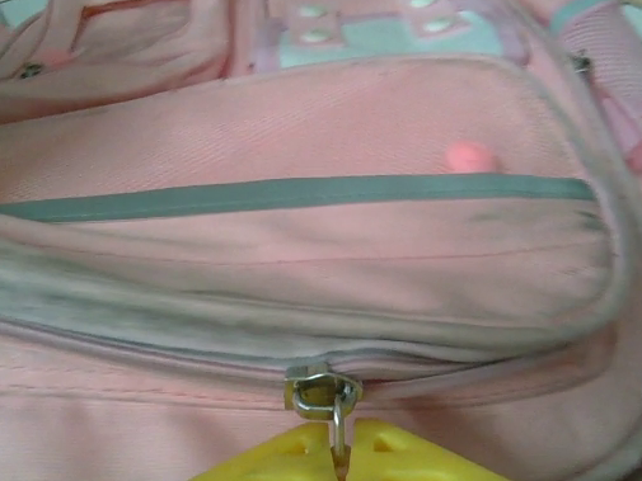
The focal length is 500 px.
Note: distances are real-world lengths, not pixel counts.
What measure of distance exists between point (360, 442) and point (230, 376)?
2.14 inches

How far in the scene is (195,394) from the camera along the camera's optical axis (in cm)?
12.7

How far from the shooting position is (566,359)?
13.2cm

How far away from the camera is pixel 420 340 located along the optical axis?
11.5cm

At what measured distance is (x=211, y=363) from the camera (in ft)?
0.408

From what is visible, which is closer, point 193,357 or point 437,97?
point 193,357

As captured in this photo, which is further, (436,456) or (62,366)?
(62,366)

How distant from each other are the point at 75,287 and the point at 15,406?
0.124 feet

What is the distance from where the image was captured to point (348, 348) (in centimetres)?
11.4

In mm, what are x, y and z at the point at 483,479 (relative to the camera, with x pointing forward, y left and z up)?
(66, -22, -33)

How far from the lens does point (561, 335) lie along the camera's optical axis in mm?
123

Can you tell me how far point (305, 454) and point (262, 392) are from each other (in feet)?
0.162

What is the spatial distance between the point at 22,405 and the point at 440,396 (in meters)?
0.109

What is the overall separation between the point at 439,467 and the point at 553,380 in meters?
0.076

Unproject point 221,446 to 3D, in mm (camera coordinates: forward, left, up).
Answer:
(122, 24, -51)

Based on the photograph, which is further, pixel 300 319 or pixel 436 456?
pixel 300 319

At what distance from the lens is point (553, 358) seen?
13.0cm

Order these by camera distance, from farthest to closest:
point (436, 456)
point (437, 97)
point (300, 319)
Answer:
1. point (437, 97)
2. point (300, 319)
3. point (436, 456)

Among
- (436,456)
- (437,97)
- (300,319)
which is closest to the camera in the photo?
(436,456)

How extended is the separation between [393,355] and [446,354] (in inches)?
0.50

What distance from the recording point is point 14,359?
0.426 feet

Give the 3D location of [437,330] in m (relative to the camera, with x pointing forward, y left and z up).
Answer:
(0.115, -0.027, -0.021)

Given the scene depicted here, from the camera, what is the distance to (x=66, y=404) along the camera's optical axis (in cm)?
13.1
